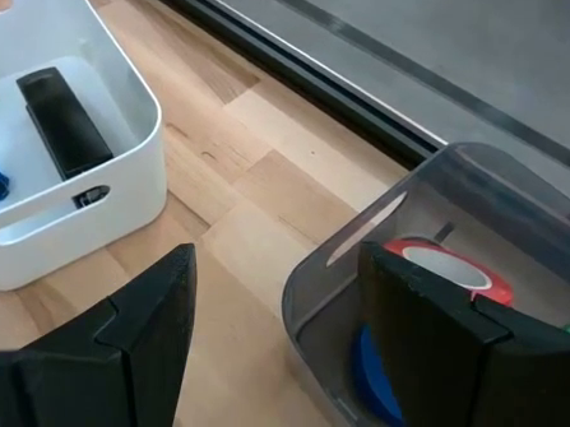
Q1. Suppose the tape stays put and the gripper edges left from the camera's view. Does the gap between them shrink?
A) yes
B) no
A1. B

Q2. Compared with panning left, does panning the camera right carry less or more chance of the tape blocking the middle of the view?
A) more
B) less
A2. A

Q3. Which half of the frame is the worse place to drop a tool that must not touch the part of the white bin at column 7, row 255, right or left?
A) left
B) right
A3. A

